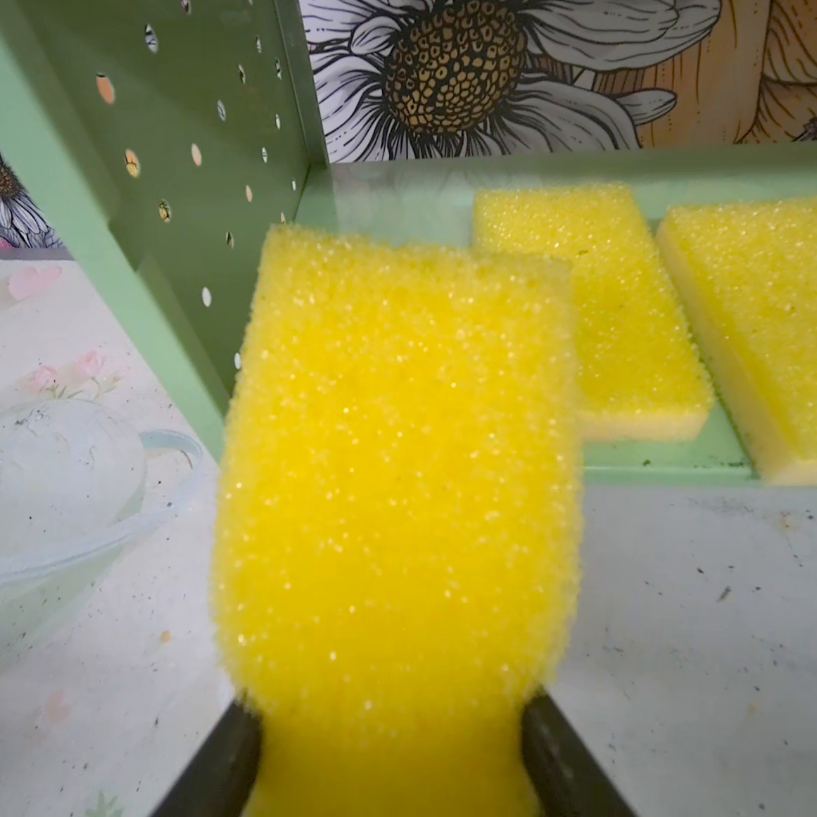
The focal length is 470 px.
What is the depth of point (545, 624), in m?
0.079
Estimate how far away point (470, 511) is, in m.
0.082
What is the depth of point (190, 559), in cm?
28.7
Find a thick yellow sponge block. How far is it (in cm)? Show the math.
Location: (401, 498)
Endpoints: (217, 515), (577, 544)
Size in the image = √((577 − 217)² + (544 − 515)²) = 361 px
Physical size ≈ 6.4 cm
Depth = focal length × physical size / size in the image = 470 × 6.4 / 361 = 8.3 cm
